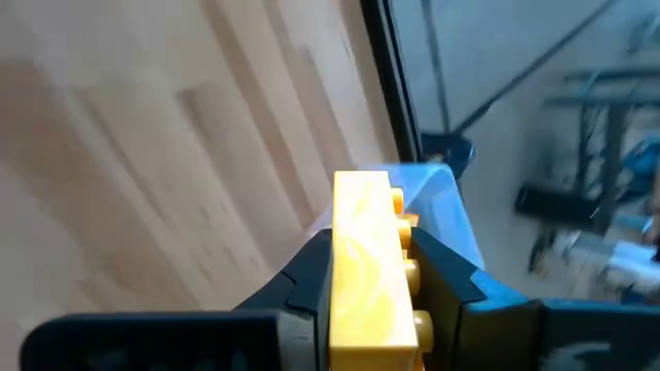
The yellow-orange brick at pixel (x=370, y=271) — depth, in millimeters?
82 millimeters or so.
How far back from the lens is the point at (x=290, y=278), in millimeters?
Estimated at 72 millimeters.
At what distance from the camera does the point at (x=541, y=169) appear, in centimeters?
Looks like 319.6 centimeters.
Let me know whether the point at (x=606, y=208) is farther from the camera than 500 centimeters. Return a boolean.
False
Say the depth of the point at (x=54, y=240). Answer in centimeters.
Around 18.9 centimeters.
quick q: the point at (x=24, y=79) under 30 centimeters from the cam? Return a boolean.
True
